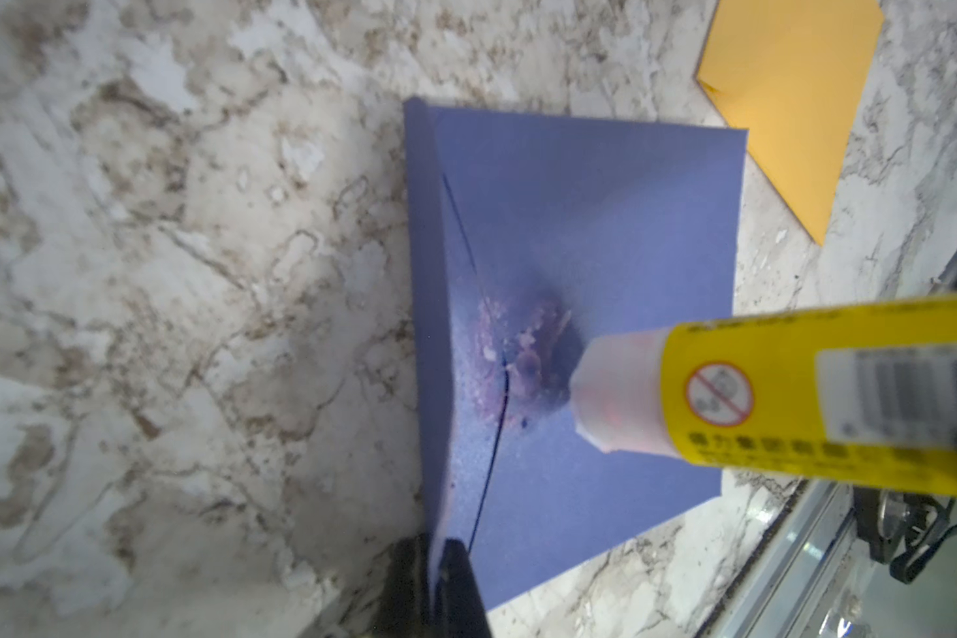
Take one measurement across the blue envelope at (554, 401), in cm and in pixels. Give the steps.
Real span ≈ 10.6 cm
Edges: (541, 584), (575, 118)
Span in the image = √((575 - 541)² + (584 - 118)²) = 467 px
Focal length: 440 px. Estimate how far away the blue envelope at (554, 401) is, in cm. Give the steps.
Depth = focal length × real span / span in the image = 440 × 10.6 / 467 = 10.0 cm
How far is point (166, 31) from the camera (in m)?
0.067
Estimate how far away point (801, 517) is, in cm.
19.6
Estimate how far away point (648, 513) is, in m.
0.127
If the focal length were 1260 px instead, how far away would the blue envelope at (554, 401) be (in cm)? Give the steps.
Depth = focal length × real span / span in the image = 1260 × 10.6 / 467 = 28.6 cm
